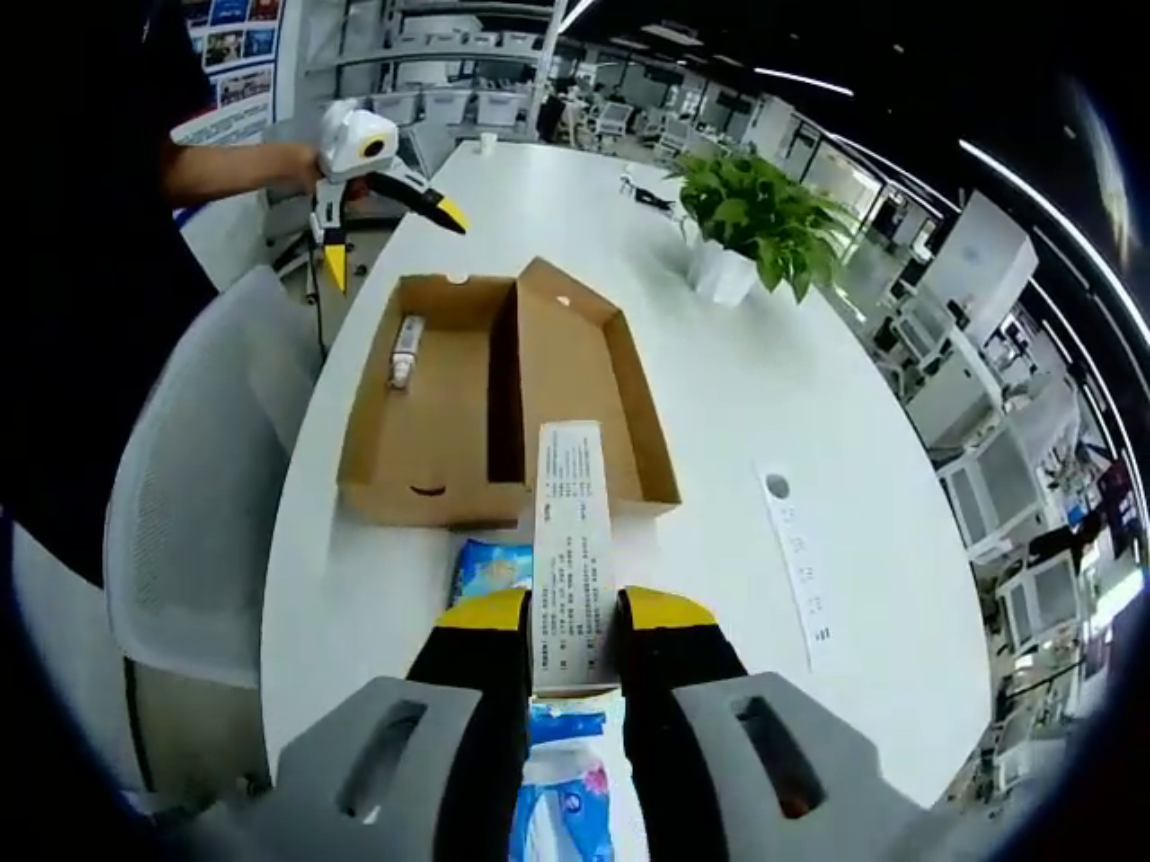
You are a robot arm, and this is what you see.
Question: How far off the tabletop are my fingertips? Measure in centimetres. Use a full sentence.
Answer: The tool tip's height over the tabletop is 22.1 centimeters.

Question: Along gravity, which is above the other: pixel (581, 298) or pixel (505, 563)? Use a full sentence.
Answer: Of pixel (581, 298) and pixel (505, 563), pixel (581, 298) is higher.

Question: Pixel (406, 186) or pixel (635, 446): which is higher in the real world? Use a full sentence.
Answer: The one that's higher is pixel (406, 186).

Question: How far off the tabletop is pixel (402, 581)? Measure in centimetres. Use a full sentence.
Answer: Relative to the tabletop, the height of pixel (402, 581) is 0.0 centimeters.

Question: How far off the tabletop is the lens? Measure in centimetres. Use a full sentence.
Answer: The lens's height over the tabletop is 35.0 centimeters.

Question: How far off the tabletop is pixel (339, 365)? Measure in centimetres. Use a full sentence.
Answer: Pixel (339, 365) is 0.0 centimeters above the tabletop.

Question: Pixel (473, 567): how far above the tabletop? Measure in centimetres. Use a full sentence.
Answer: Pixel (473, 567) is 3.7 centimeters above the tabletop.

